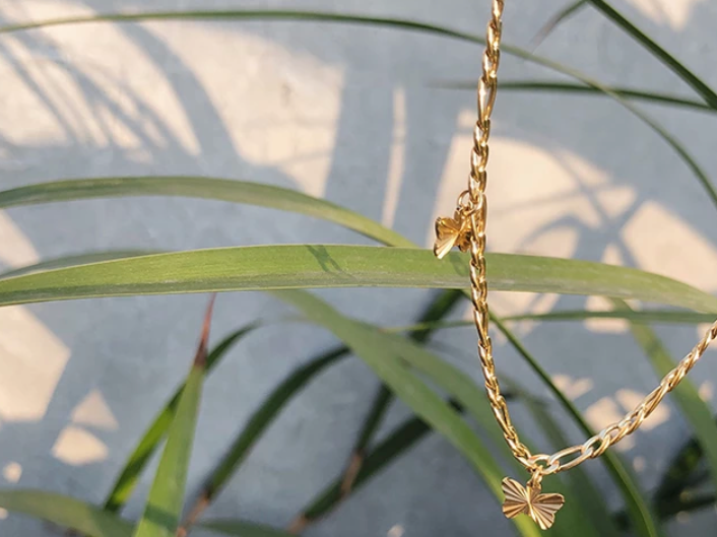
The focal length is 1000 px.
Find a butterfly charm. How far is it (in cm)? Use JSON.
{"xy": [530, 502], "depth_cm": 18.4}
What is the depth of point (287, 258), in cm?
15.1
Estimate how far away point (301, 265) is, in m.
0.151
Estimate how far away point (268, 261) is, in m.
0.151
